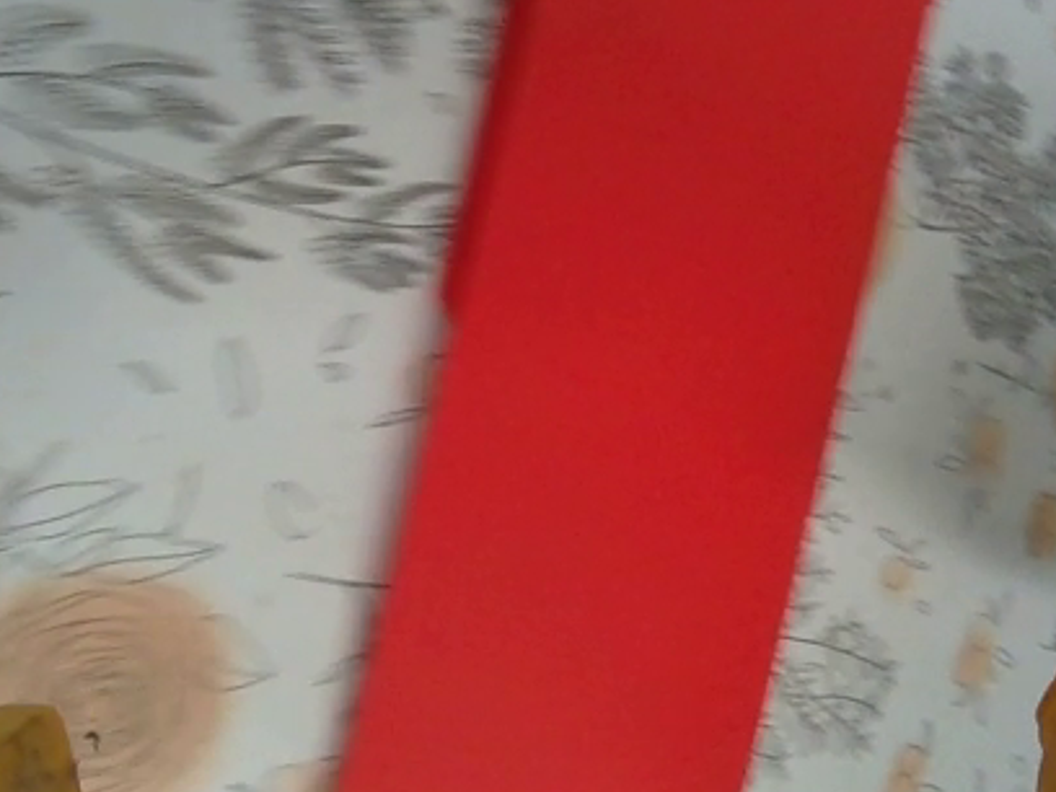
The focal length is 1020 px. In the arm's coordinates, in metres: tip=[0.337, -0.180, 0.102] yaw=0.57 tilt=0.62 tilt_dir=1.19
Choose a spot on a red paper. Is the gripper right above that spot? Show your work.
Red paper: pixel (658, 273)
Going straight down, the gripper lands at: (285, 532)
Gap right in the image ≈ 0.075 m
Gap up in the image ≈ 0.042 m
Image right, in the arm's axes = (cos(yaw), sin(yaw)) = (cos(0.57), sin(0.57)) = (0.842, 0.540)
Image up, in the arm's axes = (-sin(yaw), cos(yaw)) = (-0.540, 0.842)
Move = gap right * image right + gap up * image up = 0.075 * (0.842, 0.540) + 0.042 * (-0.540, 0.842) = (0.040, 0.076) m
Target = tip + move = (0.337, -0.180) + (0.040, 0.076) = (0.377, -0.104) m
Length of the move = sqrt(0.040^2 + 0.076^2) = 0.086 m
Lined up (within 0.02 m)? 0.086 >= 0.02, so no
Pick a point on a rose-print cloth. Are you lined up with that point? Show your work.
Rose-print cloth: pixel (107, 34)
Going straight down, the gripper lands at: (285, 532)
Gap right in the image ≈ -0.024 m
Gap up in the image ≈ 0.081 m
Image right, in the arm's axes = (cos(yaw), sin(yaw)) = (cos(0.57), sin(0.57)) = (0.842, 0.540)
Image up, in the arm's axes = (-sin(yaw), cos(yaw)) = (-0.540, 0.842)
Move = gap right * image right + gap up * image up = -0.024 * (0.842, 0.540) + 0.081 * (-0.540, 0.842) = (-0.064, 0.055) m
Target = tip + move = (0.337, -0.180) + (-0.064, 0.055) = (0.273, -0.125) m
Length of the move = sqrt((-0.064)^2 + 0.055^2) = 0.084 m
Lined up (within 0.02 m)? 0.084 >= 0.02, so no
